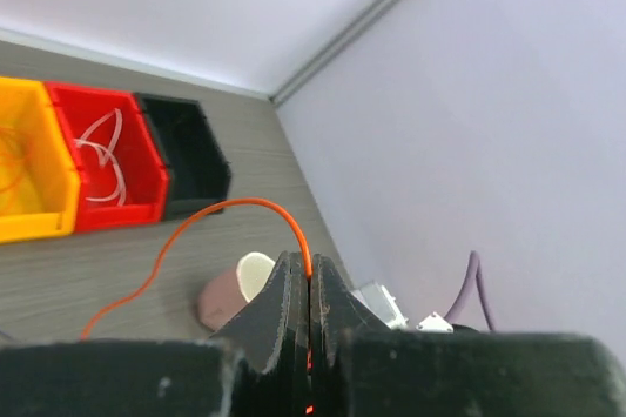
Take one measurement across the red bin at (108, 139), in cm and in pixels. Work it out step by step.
Actual span: about 17.9 cm
Opposite edges: (98, 90), (125, 225)
Apparent span = sqrt((125 - 98)^2 + (225 - 90)^2) = 138 px
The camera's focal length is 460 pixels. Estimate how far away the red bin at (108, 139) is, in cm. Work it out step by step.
Distance = focal length * actual span / apparent span = 460 * 17.9 / 138 = 59.7 cm
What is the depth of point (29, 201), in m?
0.54
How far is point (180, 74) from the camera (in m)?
0.88
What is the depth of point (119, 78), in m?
0.74
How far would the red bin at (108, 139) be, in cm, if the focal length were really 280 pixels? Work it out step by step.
Distance = focal length * actual span / apparent span = 280 * 17.9 / 138 = 36.3 cm
